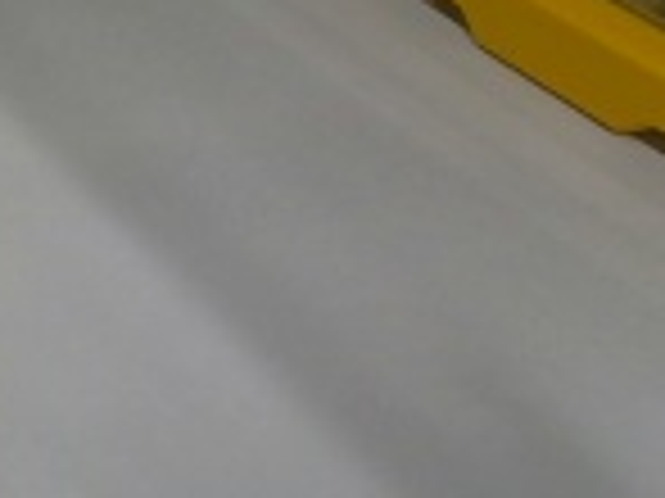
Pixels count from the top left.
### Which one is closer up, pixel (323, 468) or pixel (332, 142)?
Pixel (323, 468).

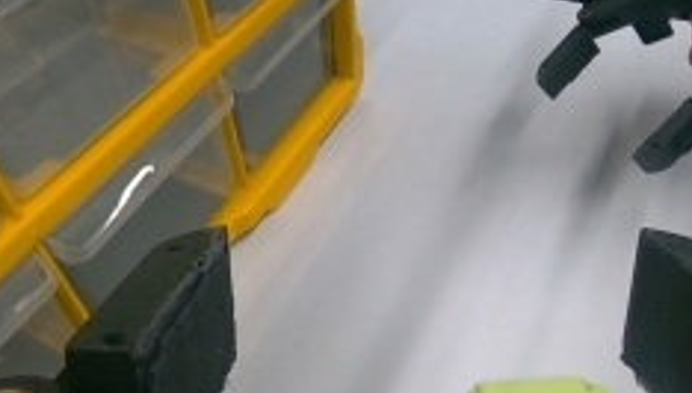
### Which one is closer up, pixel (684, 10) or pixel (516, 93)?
Pixel (684, 10).

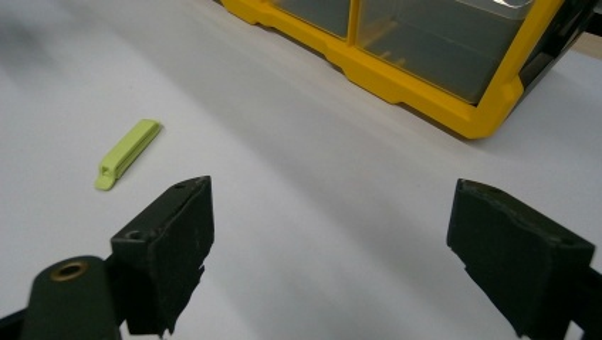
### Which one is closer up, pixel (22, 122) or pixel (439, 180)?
Pixel (439, 180).

